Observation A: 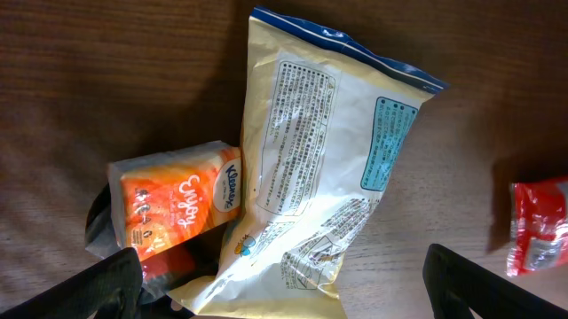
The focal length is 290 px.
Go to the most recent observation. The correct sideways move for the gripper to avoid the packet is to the left.
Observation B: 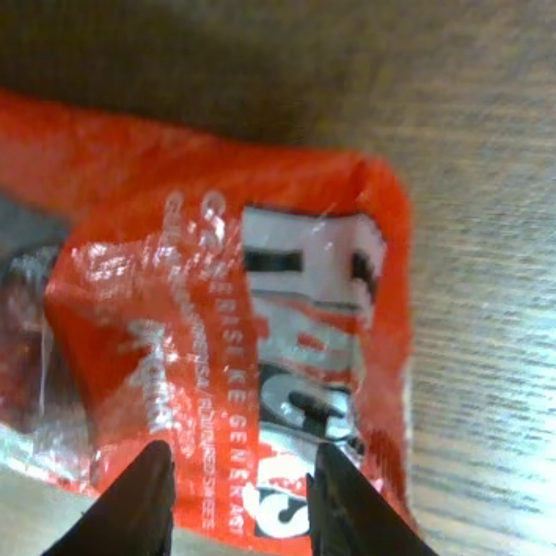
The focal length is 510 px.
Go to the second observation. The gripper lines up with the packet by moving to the left.
